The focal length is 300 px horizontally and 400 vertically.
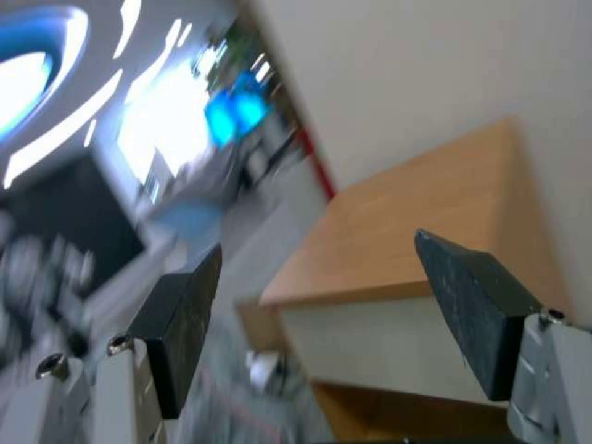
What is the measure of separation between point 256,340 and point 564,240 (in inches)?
42.61

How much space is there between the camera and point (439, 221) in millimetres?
417

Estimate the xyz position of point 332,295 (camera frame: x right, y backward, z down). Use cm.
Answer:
(5.6, -46.0, 8.5)

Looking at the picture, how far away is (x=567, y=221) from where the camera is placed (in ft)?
1.950

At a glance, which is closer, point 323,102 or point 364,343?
point 364,343

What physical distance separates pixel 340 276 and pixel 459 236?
0.179 m

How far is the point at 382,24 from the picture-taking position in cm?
62.5

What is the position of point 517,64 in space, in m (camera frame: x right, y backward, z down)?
(0.400, -0.537, -0.212)

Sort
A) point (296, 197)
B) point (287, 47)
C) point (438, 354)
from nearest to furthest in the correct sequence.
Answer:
1. point (438, 354)
2. point (287, 47)
3. point (296, 197)

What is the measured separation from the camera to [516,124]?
57.3 centimetres

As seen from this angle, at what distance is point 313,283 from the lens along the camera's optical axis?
0.516 meters

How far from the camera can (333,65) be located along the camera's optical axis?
0.717 meters

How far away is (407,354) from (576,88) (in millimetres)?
453

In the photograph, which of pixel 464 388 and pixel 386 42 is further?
pixel 386 42

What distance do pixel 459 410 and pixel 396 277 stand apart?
0.408 metres

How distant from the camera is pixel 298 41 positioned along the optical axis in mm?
741

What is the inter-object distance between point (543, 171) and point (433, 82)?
0.247 metres

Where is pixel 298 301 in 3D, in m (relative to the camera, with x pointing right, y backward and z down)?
(0.004, -0.515, 0.103)

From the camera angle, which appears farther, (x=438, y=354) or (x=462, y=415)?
(x=462, y=415)

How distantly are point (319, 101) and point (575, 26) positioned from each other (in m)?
0.487

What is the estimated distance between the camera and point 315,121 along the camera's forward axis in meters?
0.807

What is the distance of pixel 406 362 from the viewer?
0.455m

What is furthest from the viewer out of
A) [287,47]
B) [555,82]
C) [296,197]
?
[296,197]
